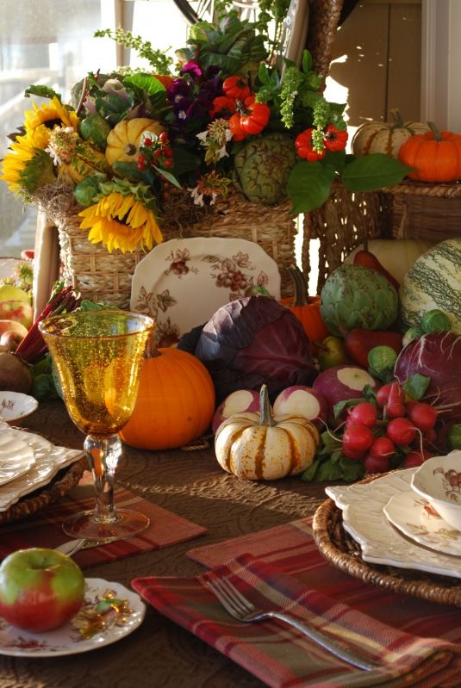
Q1. How long is the yellow goblet?
A1. 20 cm

Q2. To grasp the white mini pumpkin near (265, 443), what opening width is needed?
A2. 10 cm

Q3. Set the gripper width for the orange pumpkin near (170, 401): how wide is it?
A3. 11 cm

Q4. The orange pumpkin near (170, 401) to the floral patterned plate near (197, 282), how far?
A4. 28 cm

